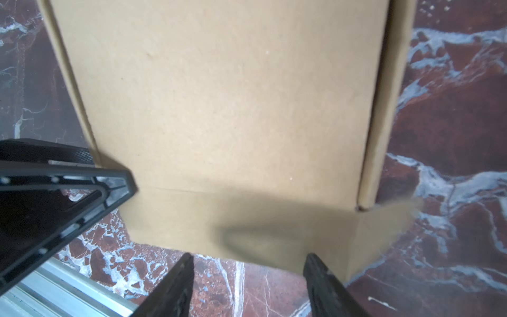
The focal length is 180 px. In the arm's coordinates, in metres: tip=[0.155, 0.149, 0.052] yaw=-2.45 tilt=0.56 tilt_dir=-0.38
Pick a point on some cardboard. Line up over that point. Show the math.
Cardboard: pixel (222, 95)
Where the gripper would land: (254, 244)
Error right in the image ~ -0.008 m
Error up in the image ~ 0.079 m
Image right, in the arm's axes = (cos(yaw), sin(yaw)) = (cos(-2.45), sin(-2.45)) = (-0.770, -0.638)
Image up, in the arm's axes = (-sin(yaw), cos(yaw)) = (0.638, -0.770)
Move = error right * image right + error up * image up = -0.008 * (-0.770, -0.638) + 0.079 * (0.638, -0.770) = (0.057, -0.056) m
Target = tip + move = (0.155, 0.149) + (0.057, -0.056) = (0.212, 0.093) m
Length of the move = sqrt(0.057**2 + (-0.056)**2) = 0.080 m
Lined up already (within 0.02 m)? 0.080 >= 0.02, so no
